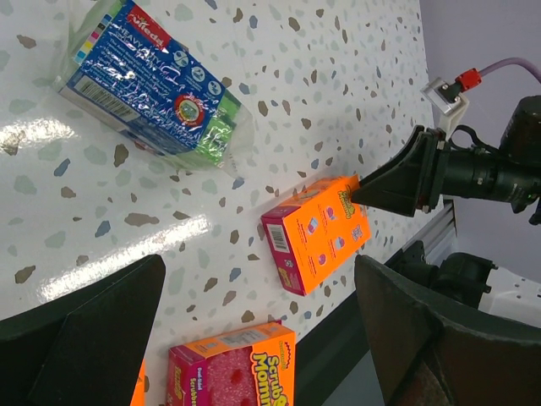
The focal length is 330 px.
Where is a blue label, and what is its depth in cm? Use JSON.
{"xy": [136, 74], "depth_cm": 22.2}
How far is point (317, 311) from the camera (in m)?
0.471
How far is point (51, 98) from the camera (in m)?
0.250
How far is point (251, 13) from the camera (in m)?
0.378
